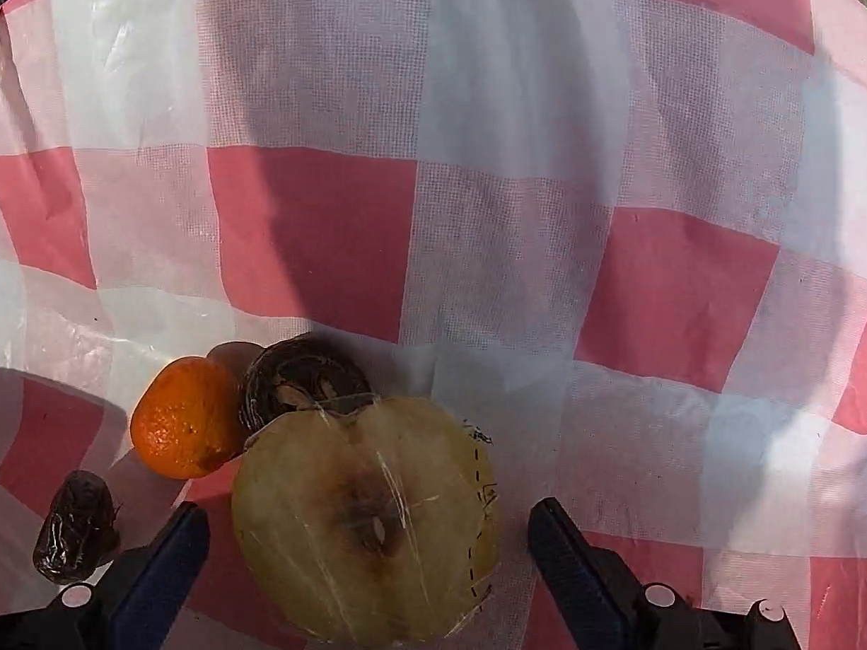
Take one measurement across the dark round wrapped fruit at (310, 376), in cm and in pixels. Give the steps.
Real size: about 3.6 cm
Endpoints: (240, 394), (358, 365)
Size in the image = sqrt((358 - 240)^2 + (394 - 365)^2) = 122 px
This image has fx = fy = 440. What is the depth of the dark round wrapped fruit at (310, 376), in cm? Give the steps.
Depth = focal length * real size / size in the image = 440 * 3.6 / 122 = 13.0 cm
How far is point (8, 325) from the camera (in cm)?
15.7
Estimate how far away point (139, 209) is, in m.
0.114
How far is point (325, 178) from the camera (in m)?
0.100
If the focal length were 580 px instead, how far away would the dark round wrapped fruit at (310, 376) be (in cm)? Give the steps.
Depth = focal length * real size / size in the image = 580 * 3.6 / 122 = 17.1 cm
